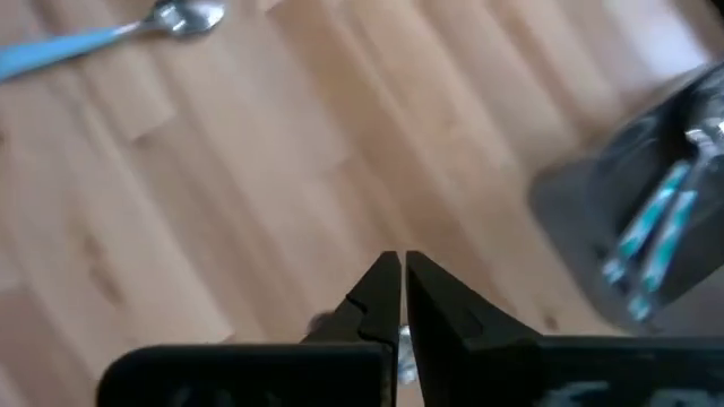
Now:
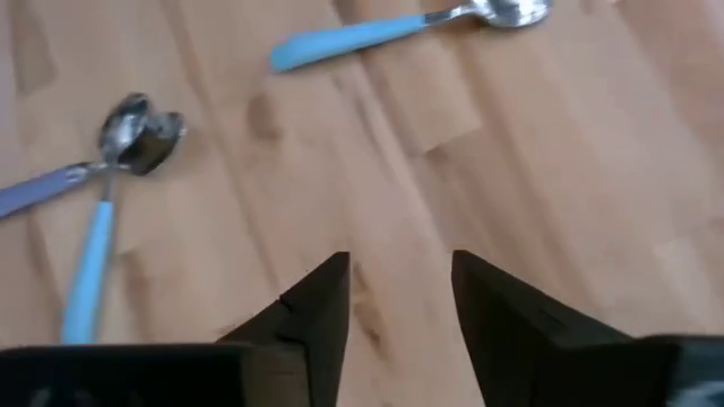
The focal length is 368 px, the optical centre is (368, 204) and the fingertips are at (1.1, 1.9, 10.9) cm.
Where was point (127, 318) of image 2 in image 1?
out of view
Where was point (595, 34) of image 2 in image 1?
[257, 35]
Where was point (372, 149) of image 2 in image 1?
[89, 143]
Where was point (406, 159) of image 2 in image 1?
[119, 147]
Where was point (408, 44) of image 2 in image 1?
[111, 52]
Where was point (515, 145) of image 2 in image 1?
[202, 127]
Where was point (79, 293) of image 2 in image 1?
out of view
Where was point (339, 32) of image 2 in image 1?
[43, 45]
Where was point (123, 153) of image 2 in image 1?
out of view
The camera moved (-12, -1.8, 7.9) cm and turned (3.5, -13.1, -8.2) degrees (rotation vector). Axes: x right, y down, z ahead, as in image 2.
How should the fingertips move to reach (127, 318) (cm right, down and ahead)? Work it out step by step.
In image 1: out of view, so can't triangulate
Depth by eye ≈ 20.7 cm
Right of the camera ≈ -13.8 cm
Down from the camera ≈ 6.5 cm
From the fingertips = (right, down, depth) − fingertips = (-13.8, 6.5, 20.7) − (1.1, 1.9, 10.9) = (-14.9, 4.6, 9.8) cm
Between the fingers? no
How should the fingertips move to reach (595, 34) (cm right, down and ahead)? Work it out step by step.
In image 1: (257, 35)
Lens distortion: small
Corrected for the turn = (257, 35) rotated by (-3.5, 13.1, 8.2) degrees = (368, 59)
Disparity in x = 368 − 595 = -227 px
Pixels from centre = 368 − 368 = 0 px
Depth = (focal length × move right − pixels from centre × move ahead) ÷ disparity = (368 × (-12) − 0 × 7.9) ÷ (-227) = (-4416 − 0) ÷ (-227) = -4416 ÷ (-227) = 19.5 cm
Right of the camera ≈ 12.2 cm
Down from the camera ≈ -9.1 cm
From the fingertips = (right, down, depth) − fingertips = (12.2, -9.1, 19.5) − (1.1, 1.9, 10.9) = (11.1, -11.0, 8.6) cm
Between the fingers? no
